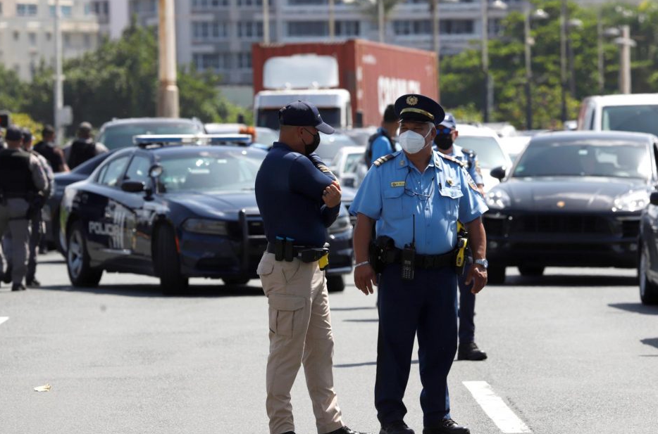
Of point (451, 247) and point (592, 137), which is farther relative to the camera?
point (592, 137)

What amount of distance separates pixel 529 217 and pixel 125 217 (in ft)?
13.9

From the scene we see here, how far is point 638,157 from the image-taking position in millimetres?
19050

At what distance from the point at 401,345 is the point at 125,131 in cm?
2020

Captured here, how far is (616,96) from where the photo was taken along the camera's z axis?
23232mm

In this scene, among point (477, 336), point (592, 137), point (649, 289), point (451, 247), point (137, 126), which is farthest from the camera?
point (137, 126)

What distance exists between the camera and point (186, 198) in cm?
1702

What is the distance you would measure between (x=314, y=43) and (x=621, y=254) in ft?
78.7

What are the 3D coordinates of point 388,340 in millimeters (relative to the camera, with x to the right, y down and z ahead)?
(291, 602, 8229)

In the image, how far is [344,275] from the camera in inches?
794

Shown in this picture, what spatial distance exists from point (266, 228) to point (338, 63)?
32872mm

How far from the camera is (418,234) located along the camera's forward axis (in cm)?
816

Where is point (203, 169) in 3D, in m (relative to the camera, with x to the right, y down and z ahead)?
(-1.32, -0.51, 17.80)

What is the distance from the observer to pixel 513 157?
2871 centimetres

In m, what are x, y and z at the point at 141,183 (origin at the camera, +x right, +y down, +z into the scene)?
(-1.91, -0.35, 17.22)

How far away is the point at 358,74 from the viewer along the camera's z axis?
133 feet

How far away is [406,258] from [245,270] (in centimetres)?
849

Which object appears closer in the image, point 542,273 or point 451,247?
point 451,247

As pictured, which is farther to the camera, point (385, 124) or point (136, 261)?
point (136, 261)

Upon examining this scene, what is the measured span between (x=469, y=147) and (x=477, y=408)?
14.7m

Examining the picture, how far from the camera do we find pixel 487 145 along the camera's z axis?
79.3ft

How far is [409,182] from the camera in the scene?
26.8 ft

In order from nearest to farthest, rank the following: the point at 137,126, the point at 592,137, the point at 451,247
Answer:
1. the point at 451,247
2. the point at 592,137
3. the point at 137,126
